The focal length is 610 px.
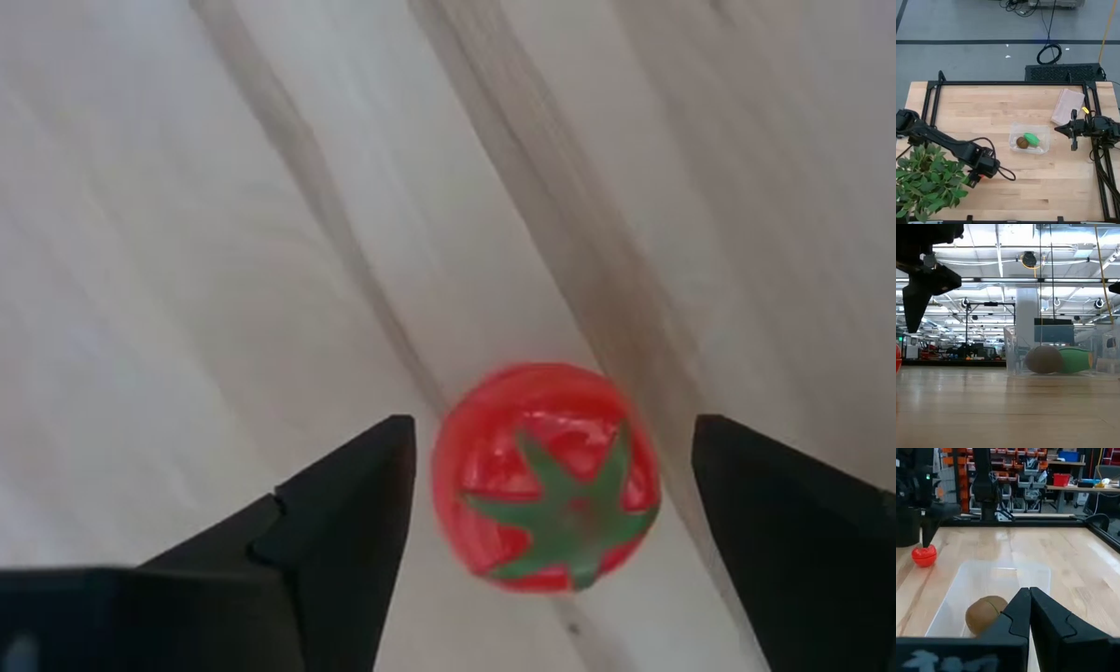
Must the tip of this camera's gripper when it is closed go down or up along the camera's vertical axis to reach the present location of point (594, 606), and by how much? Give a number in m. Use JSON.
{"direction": "down", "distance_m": 0.062}

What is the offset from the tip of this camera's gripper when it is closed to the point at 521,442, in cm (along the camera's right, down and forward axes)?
(-0.5, 0.2, 1.8)

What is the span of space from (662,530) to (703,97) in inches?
4.88

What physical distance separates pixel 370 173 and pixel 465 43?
4.1 cm

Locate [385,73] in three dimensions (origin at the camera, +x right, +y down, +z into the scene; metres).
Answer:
(-0.016, -0.067, 0.157)

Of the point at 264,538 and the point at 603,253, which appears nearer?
the point at 264,538

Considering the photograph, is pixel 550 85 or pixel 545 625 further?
pixel 545 625

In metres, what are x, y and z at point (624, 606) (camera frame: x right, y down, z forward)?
(0.054, 0.083, 0.179)

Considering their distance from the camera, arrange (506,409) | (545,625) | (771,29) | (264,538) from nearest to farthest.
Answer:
(264,538), (506,409), (771,29), (545,625)

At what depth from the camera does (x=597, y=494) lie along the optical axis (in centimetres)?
12.6

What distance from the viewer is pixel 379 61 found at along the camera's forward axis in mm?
157

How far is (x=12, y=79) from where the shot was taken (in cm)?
16.1

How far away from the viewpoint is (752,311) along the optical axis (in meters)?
0.164

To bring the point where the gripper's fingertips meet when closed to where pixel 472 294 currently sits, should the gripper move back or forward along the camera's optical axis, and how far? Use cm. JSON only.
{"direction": "forward", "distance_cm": 5.8}

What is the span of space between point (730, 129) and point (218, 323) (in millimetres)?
148

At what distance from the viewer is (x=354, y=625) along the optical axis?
79 mm

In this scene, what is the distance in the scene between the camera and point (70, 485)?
0.581ft

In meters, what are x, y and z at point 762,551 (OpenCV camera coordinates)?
(0.044, 0.030, 0.080)

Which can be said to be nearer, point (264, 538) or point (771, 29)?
point (264, 538)

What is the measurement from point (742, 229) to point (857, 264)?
0.036m

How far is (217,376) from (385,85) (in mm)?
90

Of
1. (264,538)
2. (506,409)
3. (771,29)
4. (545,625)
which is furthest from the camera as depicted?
(545,625)

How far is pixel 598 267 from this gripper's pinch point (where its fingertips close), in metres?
0.071

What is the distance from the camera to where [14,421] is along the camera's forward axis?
0.573ft

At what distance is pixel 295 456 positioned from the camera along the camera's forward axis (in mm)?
174

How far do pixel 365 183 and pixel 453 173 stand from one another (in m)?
0.023

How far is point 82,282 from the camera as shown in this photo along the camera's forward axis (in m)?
0.168
